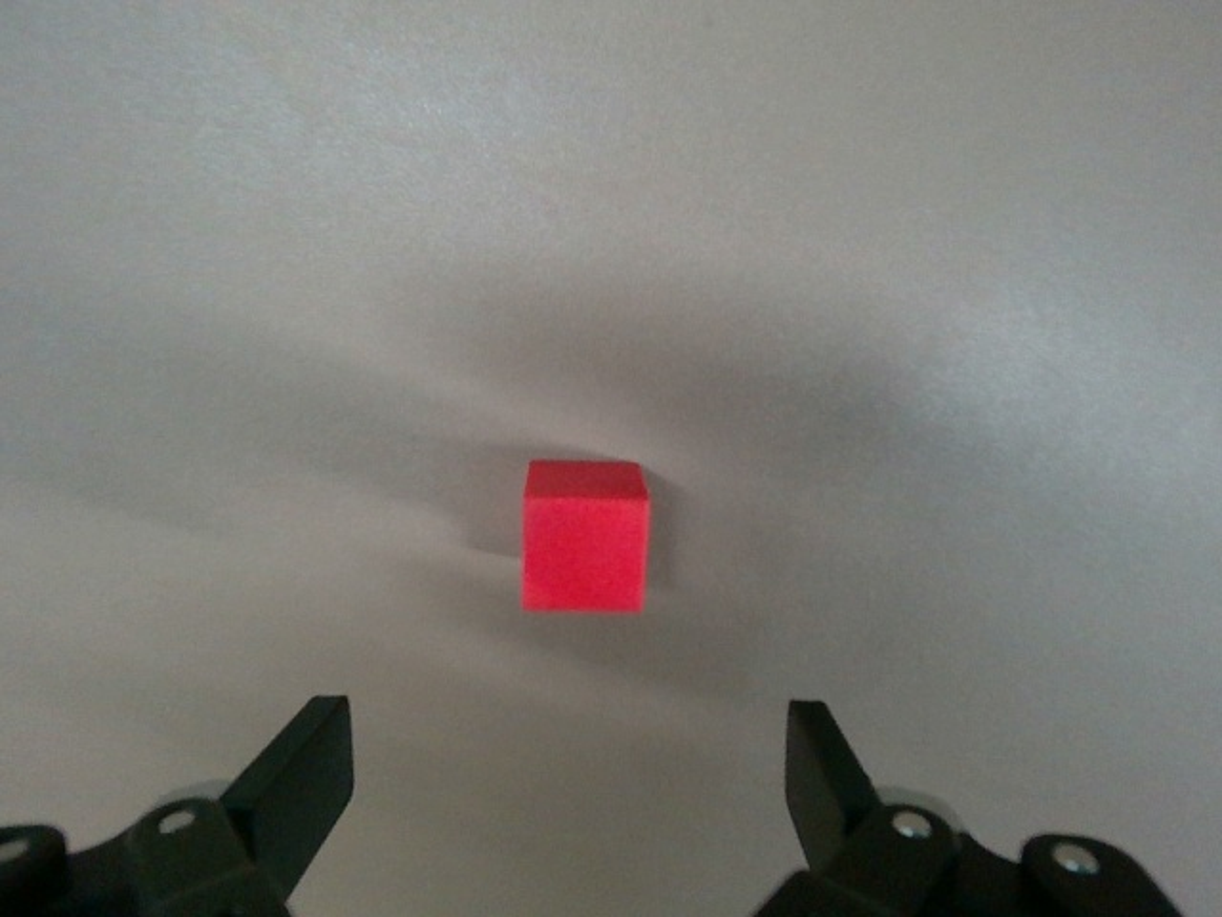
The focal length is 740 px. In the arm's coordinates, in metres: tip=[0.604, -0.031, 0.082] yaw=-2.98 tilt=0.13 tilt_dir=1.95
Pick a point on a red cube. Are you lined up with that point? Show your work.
Red cube: pixel (587, 507)
Where the gripper would land: (578, 602)
Offset right in the image ≈ 0.005 m
Offset up in the image ≈ 0.045 m
Image right, in the arm's axes = (cos(yaw), sin(yaw)) = (cos(-2.98), sin(-2.98)) = (-0.987, -0.161)
Image up, in the arm's axes = (-sin(yaw), cos(yaw)) = (0.161, -0.987)
Move = offset right × image right + offset up × image up = 0.005 × (-0.987, -0.161) + 0.045 × (0.161, -0.987) = (0.002, -0.045) m
Target = tip + move = (0.604, -0.031) + (0.002, -0.045) = (0.606, -0.076) m
Length of the move = √(0.002² + (-0.045)²) = 0.045 m
Lined up (within 0.02 m)? 0.045 ≥ 0.02, so no
